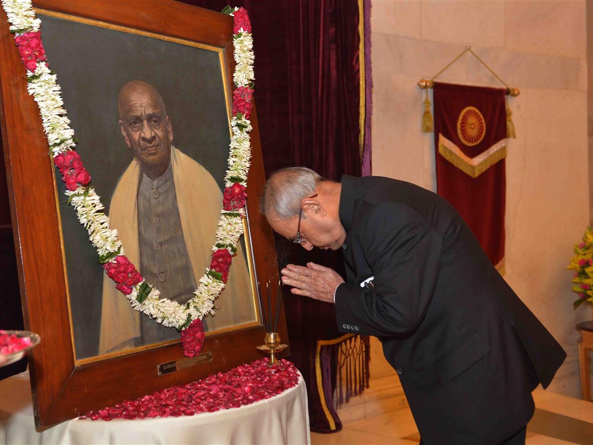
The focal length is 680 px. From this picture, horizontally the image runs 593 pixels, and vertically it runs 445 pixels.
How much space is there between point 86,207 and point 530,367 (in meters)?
1.79

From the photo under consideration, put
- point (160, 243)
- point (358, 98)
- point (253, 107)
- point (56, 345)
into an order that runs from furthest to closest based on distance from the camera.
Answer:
point (358, 98) > point (253, 107) > point (160, 243) > point (56, 345)

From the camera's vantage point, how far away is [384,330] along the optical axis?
2.42 meters

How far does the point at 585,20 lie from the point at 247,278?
5349 millimetres

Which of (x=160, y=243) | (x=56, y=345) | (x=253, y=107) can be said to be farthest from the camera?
(x=253, y=107)

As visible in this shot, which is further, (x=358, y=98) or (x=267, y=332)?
(x=358, y=98)

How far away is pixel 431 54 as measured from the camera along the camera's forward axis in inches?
224

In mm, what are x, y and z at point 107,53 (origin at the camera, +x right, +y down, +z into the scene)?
(-712, -637, 2557)

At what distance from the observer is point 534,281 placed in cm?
636

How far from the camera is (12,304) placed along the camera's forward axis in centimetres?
347

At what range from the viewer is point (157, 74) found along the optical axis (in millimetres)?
2737

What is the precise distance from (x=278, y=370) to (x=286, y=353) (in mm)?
302

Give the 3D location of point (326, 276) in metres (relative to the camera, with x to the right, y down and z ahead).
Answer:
(0.12, 0.21, 2.69)

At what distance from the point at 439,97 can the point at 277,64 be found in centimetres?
169

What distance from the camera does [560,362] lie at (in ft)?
8.86

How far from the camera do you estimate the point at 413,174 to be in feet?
18.3

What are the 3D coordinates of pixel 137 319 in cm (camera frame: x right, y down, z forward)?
(-60, 36, 254)

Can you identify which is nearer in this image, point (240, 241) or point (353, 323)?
point (353, 323)

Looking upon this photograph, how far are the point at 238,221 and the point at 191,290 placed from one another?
1.24 ft

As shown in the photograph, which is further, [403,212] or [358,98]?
[358,98]

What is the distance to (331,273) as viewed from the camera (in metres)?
2.69

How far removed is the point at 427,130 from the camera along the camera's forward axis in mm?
5549

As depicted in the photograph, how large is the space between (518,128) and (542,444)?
2.85 metres
